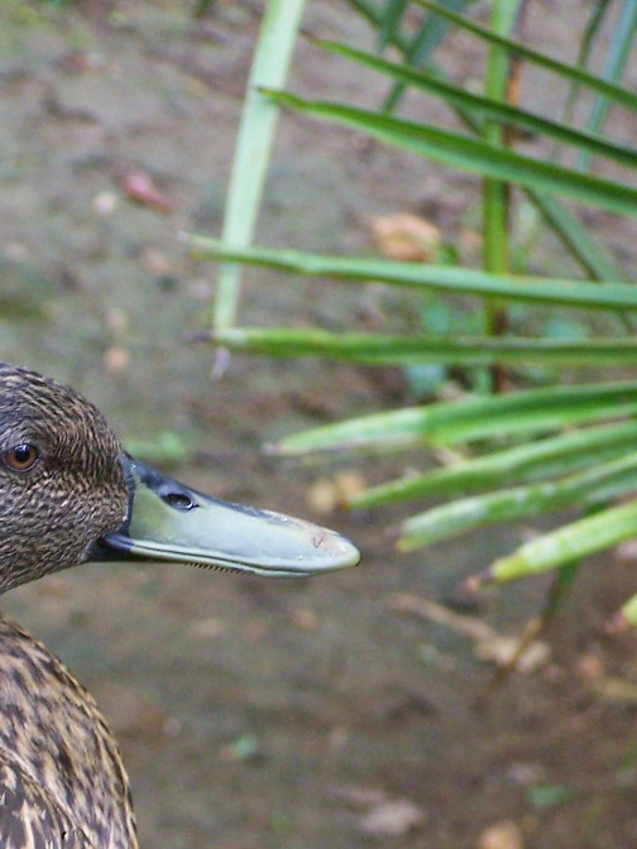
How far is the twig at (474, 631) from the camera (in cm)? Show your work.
Edge pixels: (391, 604), (546, 661)
Physical span ≈ 5.3 cm
Apparent span = √((546 − 391)² + (661 − 604)²) = 165 px
Focal length ≈ 9860 px
Distance = focal length × physical span ÷ apparent span = 9860 × 5.3 ÷ 165 = 316.7 cm
